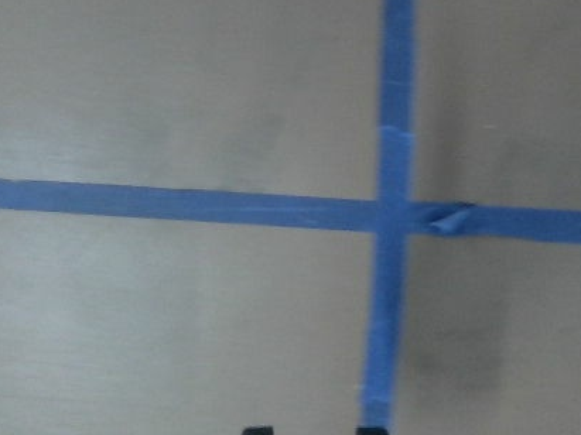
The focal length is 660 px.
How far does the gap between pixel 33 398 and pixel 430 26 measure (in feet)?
0.588

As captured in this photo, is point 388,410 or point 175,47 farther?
point 388,410

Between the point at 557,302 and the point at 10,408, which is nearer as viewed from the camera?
the point at 557,302

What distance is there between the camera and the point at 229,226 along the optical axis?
205mm

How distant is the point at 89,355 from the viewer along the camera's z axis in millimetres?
220

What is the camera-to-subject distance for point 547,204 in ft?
0.641

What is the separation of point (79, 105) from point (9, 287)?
0.067 m

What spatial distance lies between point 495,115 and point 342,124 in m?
0.043

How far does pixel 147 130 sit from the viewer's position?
0.199m

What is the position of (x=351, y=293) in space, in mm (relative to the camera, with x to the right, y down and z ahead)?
(19, 24, 207)

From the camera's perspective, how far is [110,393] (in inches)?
8.79

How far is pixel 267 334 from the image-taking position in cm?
21.3

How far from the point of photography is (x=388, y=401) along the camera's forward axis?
0.707ft

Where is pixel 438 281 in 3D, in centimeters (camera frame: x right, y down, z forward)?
(4.6, 2.0, 20.4)

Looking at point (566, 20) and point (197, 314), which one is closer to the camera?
point (566, 20)

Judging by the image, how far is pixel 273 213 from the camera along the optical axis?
0.203 m

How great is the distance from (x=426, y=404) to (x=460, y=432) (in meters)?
0.015

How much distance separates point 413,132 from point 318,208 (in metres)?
0.036

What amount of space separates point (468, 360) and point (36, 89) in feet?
0.522

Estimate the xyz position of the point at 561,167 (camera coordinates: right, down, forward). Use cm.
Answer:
(7.8, -1.4, 19.2)

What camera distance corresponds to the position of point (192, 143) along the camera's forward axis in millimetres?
199
